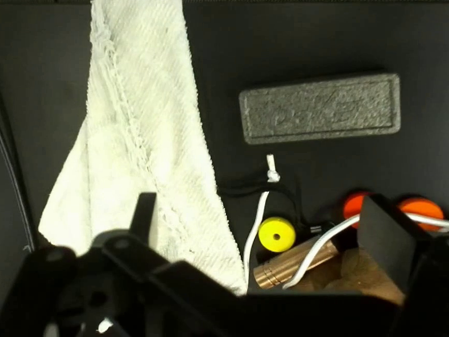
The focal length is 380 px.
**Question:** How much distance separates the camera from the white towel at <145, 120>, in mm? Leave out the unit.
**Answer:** 369

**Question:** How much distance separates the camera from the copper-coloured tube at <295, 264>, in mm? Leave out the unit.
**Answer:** 379

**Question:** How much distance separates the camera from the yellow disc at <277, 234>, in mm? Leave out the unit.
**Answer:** 387

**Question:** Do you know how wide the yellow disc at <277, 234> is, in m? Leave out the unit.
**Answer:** 0.038

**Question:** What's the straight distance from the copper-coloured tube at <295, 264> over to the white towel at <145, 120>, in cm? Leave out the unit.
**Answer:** 20.7

